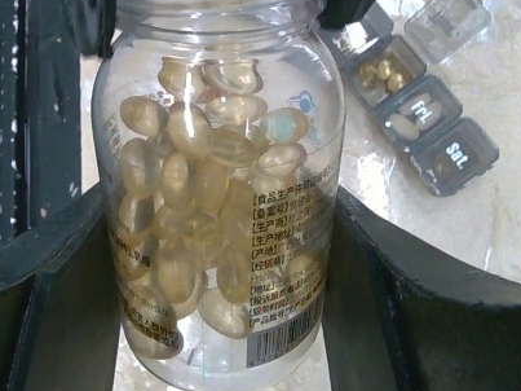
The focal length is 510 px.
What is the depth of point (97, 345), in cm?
10.7
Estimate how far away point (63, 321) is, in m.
0.09
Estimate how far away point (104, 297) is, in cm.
11.2
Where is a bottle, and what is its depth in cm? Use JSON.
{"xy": [219, 105], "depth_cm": 8.5}
